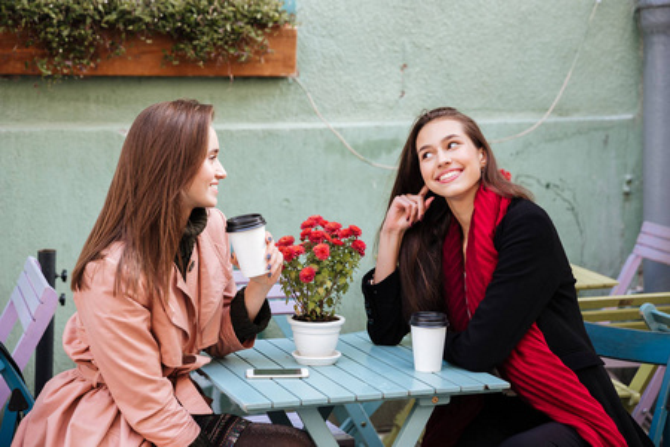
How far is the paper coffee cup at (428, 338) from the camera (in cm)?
287.5
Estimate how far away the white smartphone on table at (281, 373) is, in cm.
282.4
